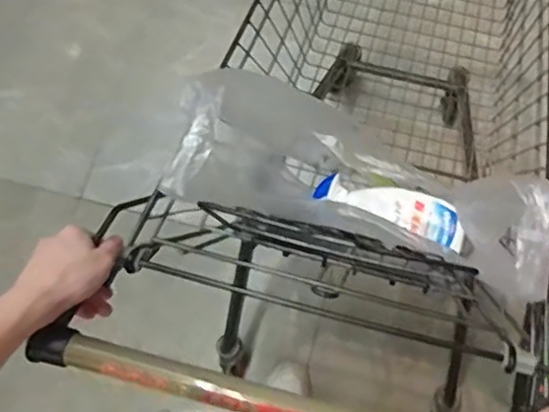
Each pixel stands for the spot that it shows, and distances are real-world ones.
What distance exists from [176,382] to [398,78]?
28.33 inches

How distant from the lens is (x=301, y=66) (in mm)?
1053

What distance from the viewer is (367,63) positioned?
1.093m

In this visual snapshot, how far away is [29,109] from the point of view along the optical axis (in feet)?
5.347

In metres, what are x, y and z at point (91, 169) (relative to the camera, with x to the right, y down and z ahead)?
(-0.462, -0.098, 1.713)

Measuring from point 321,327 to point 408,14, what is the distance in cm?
69.0

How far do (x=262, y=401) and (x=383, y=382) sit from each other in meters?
0.899

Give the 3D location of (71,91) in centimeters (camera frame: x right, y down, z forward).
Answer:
(-49.4, -28.8, 165.0)

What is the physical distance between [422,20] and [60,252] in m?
0.774

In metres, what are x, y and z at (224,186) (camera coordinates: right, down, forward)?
(-0.070, -0.030, 0.953)

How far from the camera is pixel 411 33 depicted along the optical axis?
108.5 cm

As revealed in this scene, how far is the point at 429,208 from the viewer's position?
3.222 ft

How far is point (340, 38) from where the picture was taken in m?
1.095

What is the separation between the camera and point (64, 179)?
1702 millimetres

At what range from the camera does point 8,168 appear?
1.648 meters

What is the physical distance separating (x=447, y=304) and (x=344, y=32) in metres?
0.553

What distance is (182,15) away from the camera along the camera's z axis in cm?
173.0
